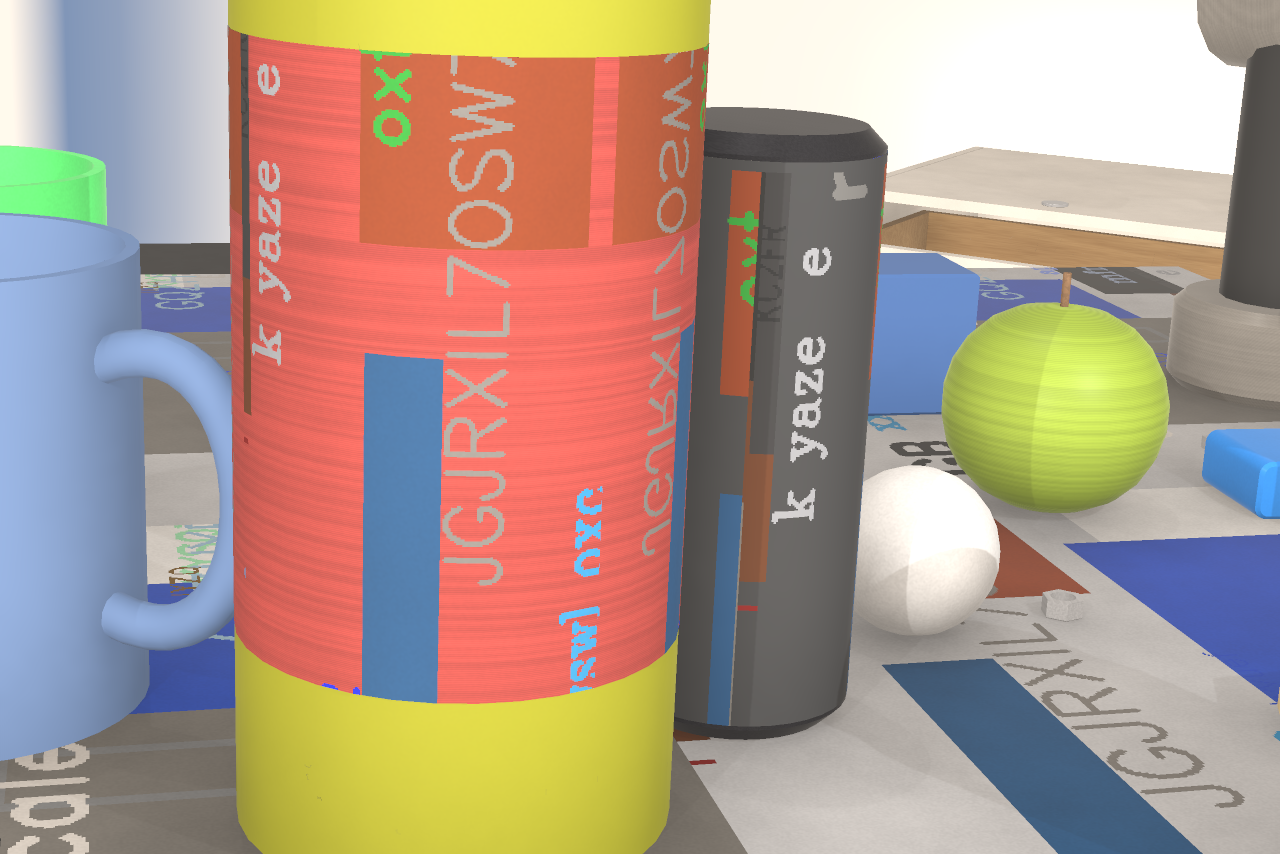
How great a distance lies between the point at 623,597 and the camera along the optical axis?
0.38m

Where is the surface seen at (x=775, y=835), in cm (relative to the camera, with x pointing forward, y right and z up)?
(41.4, 2.7, -8.2)

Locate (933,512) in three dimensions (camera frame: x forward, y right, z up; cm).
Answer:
(50.3, 7.1, -2.1)

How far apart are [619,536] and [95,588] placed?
0.422ft

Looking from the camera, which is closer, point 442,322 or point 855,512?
point 442,322

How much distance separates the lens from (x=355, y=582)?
1.204ft

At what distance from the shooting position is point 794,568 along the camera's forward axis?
17.50 inches

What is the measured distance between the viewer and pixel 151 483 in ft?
2.02

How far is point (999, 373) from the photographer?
1.975 feet

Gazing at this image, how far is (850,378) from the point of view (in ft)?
1.45

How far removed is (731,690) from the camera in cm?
45.0

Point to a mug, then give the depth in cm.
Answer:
(88, 483), 43.1 cm

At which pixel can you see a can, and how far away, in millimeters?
(777, 418), 434 millimeters

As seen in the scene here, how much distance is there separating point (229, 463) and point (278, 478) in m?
0.05

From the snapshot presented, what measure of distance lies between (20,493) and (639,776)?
13.8 centimetres

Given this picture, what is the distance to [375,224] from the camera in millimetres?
349

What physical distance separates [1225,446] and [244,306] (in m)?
0.38

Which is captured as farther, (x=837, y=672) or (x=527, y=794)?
(x=837, y=672)
